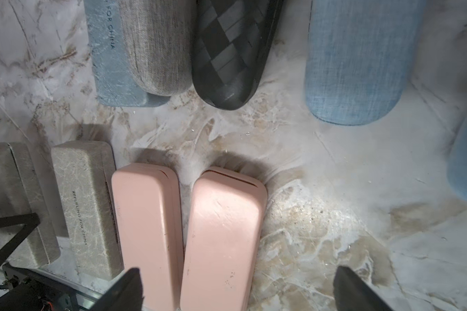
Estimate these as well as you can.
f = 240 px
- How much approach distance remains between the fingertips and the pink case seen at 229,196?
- It's 0.099 meters.
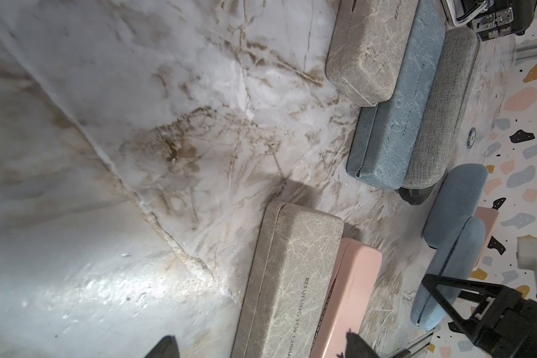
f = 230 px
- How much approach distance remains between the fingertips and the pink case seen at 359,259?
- It's 0.133 meters.
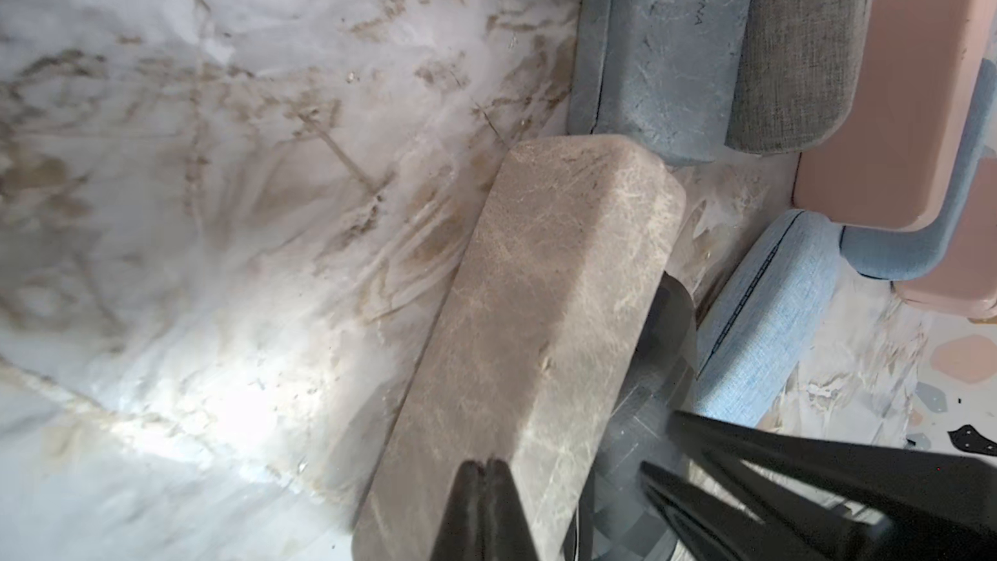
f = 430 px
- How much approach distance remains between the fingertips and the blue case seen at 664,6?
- It's 0.114 meters.
